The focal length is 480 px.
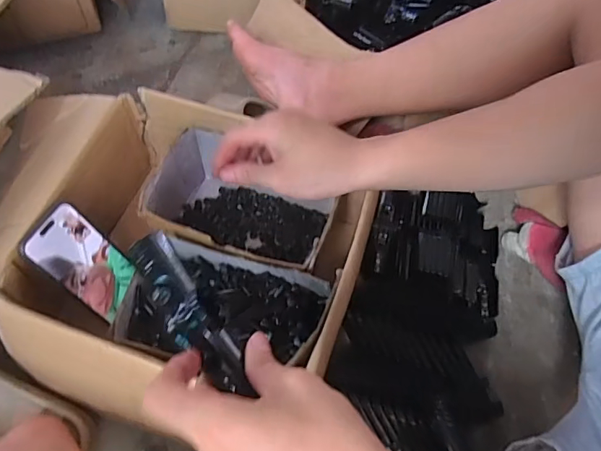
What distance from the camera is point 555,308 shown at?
0.608 m

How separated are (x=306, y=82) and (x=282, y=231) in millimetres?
207

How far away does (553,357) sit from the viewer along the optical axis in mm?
571

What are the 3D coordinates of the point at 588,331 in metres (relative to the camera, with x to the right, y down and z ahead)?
(0.287, 0.106, 0.483)

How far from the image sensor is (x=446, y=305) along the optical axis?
22.47 inches

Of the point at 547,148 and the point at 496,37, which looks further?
the point at 496,37

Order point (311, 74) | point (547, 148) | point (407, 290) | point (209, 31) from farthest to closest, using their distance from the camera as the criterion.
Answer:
point (209, 31) > point (311, 74) > point (407, 290) > point (547, 148)

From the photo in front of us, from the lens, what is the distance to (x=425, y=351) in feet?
1.755

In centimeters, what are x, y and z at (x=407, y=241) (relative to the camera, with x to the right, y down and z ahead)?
(13.2, 1.9, 59.1)

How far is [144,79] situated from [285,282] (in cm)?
48.1

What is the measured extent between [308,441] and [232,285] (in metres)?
0.279

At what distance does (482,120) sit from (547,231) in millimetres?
291

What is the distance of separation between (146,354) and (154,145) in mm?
326

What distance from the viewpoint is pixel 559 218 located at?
0.629 m

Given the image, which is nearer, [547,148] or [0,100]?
[547,148]

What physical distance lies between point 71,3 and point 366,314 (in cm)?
70.4

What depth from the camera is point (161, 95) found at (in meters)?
0.585

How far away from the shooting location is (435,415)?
0.495 metres

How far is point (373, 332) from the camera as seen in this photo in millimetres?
543

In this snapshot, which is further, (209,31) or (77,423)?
(209,31)

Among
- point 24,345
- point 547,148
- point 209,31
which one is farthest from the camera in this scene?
point 209,31

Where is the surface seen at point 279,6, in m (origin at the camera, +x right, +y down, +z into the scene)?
(-0.032, -0.329, 0.717)

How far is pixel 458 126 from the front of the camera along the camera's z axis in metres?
0.399
